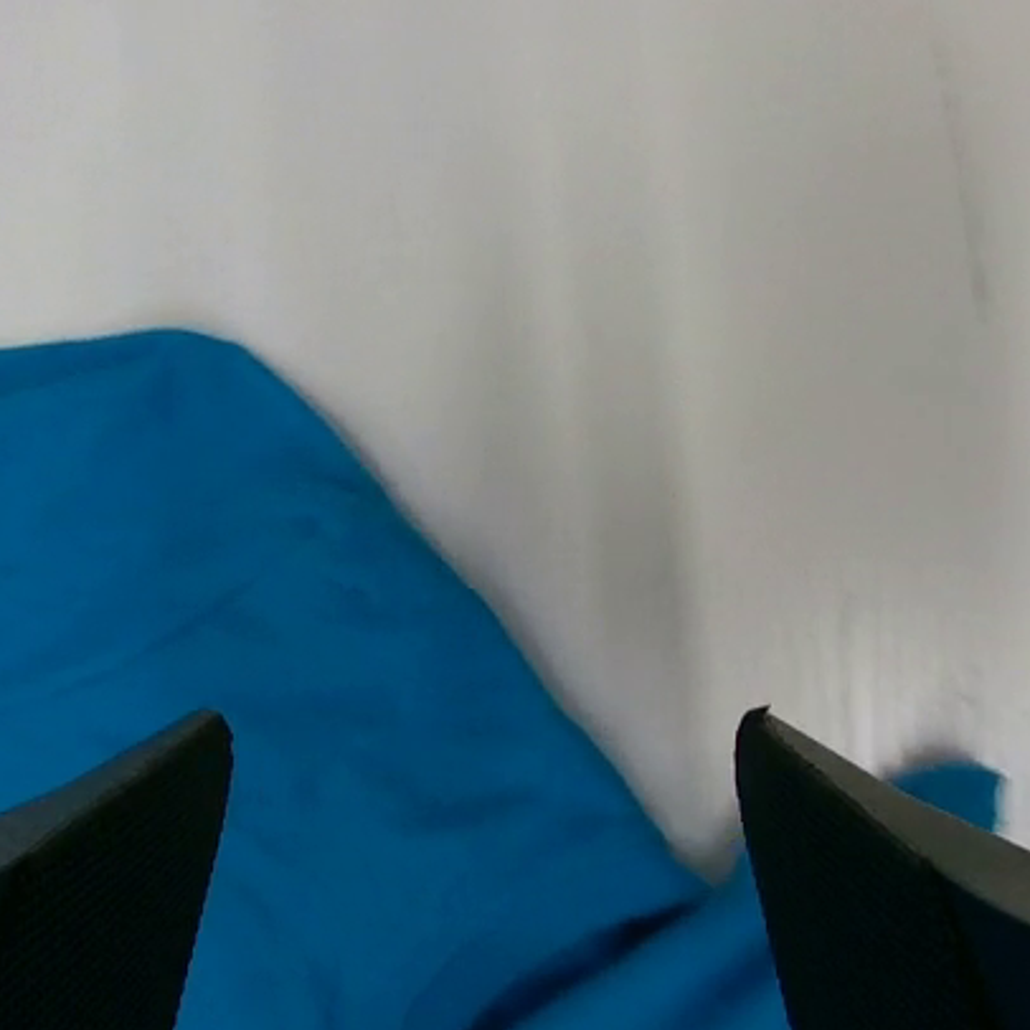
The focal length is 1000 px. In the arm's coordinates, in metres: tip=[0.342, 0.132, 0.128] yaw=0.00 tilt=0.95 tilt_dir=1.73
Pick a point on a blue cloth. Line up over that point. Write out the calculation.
Blue cloth: at (468, 1000)
Where the gripper would land: (582, 698)
Error right in the picture ≈ -0.029 m
Error up in the picture ≈ -0.078 m
Picture right, in the arm's axes = (cos(yaw), sin(yaw)) = (cos(0.00), sin(0.00)) = (1.000, 0.000)
Picture up, in the arm's axes = (-sin(yaw), cos(yaw)) = (0.000, 1.000)
Move = error right × picture right + error up × picture up = -0.029 × (1.000, 0.000) + (-0.078) × (0.000, 1.000) = (-0.029, -0.078) m
Goal = tip + move = (0.342, 0.132) + (-0.029, -0.078) = (0.313, 0.054) m
Length of the move = √((-0.029)² + (-0.078)²) = 0.083 m
Lined up to begin with (within 0.02 m)? 0.083 ≥ 0.02, so no
